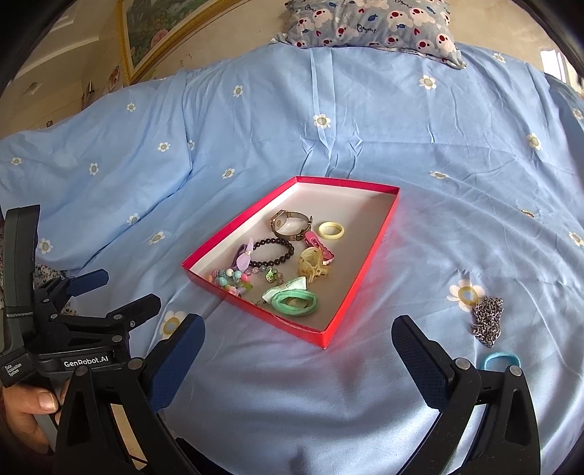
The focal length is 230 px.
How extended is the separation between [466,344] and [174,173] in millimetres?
908

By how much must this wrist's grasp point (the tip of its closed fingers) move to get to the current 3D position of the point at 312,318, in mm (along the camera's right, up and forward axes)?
(14, -27, 76)

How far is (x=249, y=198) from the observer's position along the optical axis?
1.623ft

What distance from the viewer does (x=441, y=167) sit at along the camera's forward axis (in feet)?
1.307

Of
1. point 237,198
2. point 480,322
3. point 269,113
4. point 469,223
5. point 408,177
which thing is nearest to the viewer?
point 480,322

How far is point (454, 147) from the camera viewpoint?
391 millimetres

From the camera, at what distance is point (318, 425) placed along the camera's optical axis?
0.387ft

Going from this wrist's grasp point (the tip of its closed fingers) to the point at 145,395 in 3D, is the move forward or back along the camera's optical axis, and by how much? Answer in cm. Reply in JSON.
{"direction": "back", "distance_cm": 8.3}

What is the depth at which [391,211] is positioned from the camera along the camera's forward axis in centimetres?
28.8

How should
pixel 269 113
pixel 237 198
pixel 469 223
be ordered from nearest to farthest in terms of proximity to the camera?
1. pixel 469 223
2. pixel 237 198
3. pixel 269 113

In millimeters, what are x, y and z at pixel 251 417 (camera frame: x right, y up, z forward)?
(-34, -125, 132)

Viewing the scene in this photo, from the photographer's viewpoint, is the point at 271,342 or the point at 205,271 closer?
the point at 271,342

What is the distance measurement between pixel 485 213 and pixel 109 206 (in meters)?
0.933

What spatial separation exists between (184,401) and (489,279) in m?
0.334

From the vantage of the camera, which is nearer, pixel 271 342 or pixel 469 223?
pixel 271 342

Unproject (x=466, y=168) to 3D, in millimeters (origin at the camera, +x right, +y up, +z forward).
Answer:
(368, 177, 361)

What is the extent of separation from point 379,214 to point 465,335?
225 mm

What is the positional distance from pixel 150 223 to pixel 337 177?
52.3cm

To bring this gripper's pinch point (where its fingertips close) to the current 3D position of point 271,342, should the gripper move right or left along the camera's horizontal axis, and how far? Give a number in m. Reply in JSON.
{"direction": "left", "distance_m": 0.024}

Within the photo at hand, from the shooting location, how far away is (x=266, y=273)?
27.1 cm

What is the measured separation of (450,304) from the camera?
17.6 centimetres

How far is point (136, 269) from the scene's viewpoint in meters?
0.371

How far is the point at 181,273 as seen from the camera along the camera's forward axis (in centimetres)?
30.1

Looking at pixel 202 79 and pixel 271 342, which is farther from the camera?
pixel 202 79

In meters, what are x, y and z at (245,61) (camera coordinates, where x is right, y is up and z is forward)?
(-0.174, 0.638, 0.544)

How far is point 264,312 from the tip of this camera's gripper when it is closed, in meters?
0.074

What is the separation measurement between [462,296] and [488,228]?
0.466ft
